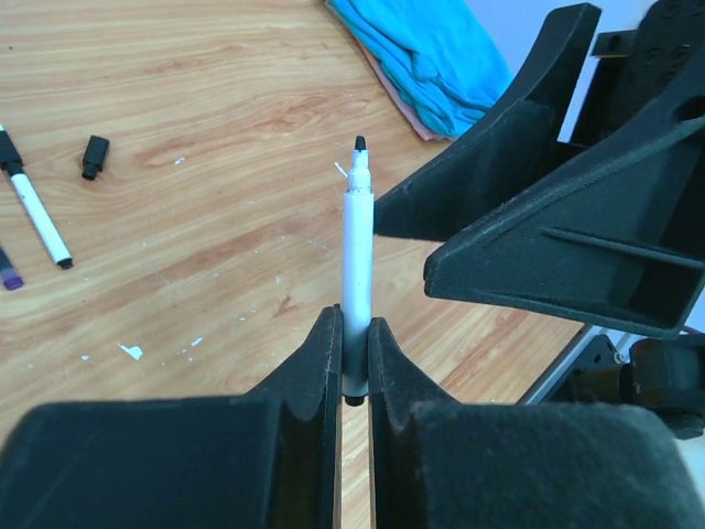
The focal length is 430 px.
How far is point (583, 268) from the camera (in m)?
0.126
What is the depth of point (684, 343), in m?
0.381
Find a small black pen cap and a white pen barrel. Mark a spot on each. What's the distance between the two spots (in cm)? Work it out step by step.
Small black pen cap: pixel (96, 151), depth ≈ 31.4 cm
White pen barrel: pixel (35, 208), depth ≈ 28.6 cm
Gap across the image ≈ 5.2 cm
Depth gap = 31.4 − 28.6 = 2.8 cm
Straight-line distance = √(gap across the image² + depth gap²) = √(5.2² + 2.8²) = 5.9 cm
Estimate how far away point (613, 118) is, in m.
0.158
